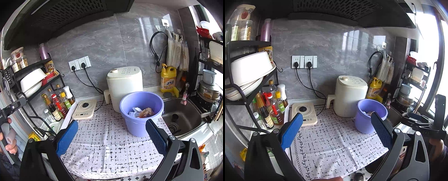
Q: Which lies at a shorter distance from the camera: the cream air-fryer-like appliance at (125, 86) or the steel sink at (181, 118)?
A: The cream air-fryer-like appliance is nearer.
Q: Find the distance between the yellow detergent bottle at (168, 79) and the camera. I need it in cm. Round it.
A: Roughly 55 cm from the viewpoint.
Q: How far away does the small induction plate at (85, 108) sit from the point where this was shot? I need it in cm. Round it.
A: About 64 cm.
Q: What is the distance between the camera and the point at (120, 86)? I need it in cm. Round it.
A: Roughly 44 cm from the viewpoint.
Q: Answer this for the image: the point at (50, 84) closer to the camera than the point at (84, 24)? Write 1 for yes and 0 for no.
A: 0
